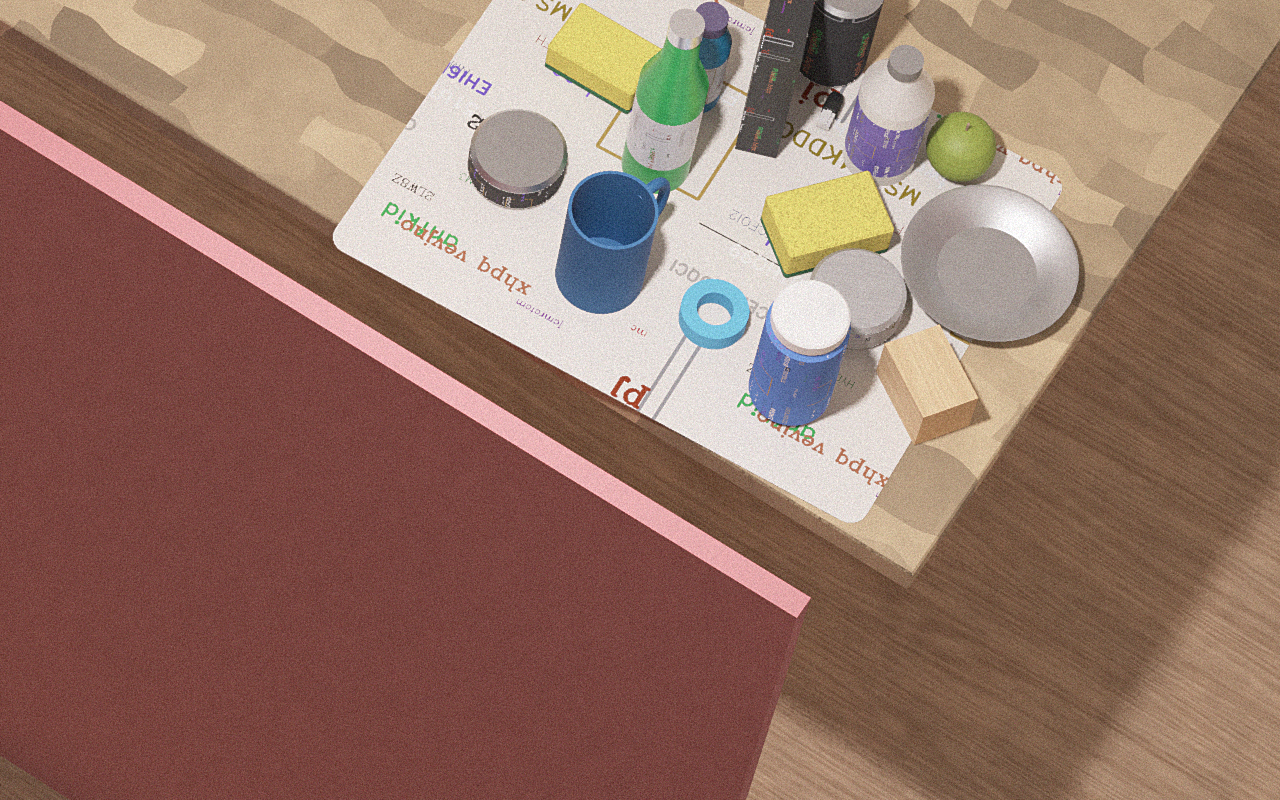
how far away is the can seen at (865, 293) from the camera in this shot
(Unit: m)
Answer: Roughly 4.65 m.
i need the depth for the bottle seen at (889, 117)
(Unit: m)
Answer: Roughly 4.64 m.
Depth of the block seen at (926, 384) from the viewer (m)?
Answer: Roughly 4.60 m.
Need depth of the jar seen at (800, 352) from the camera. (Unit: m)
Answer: Roughly 4.51 m.
